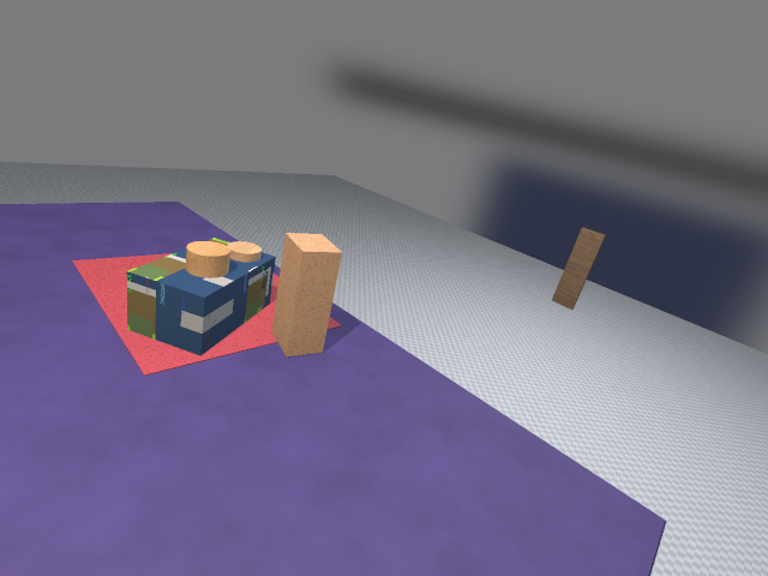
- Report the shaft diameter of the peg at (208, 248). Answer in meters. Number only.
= 0.047
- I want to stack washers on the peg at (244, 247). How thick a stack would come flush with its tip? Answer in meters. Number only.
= 0.012
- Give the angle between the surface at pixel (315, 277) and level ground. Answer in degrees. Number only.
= 90
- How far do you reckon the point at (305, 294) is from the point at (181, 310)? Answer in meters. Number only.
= 0.132
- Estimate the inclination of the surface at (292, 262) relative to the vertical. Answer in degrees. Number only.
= 0
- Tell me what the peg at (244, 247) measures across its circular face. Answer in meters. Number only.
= 0.043
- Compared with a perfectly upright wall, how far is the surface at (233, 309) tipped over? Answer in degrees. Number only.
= 0
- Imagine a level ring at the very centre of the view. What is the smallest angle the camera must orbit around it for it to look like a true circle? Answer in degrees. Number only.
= 67
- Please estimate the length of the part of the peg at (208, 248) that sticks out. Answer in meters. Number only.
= 0.027
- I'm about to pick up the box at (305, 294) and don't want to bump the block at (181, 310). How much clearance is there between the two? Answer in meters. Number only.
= 0.039
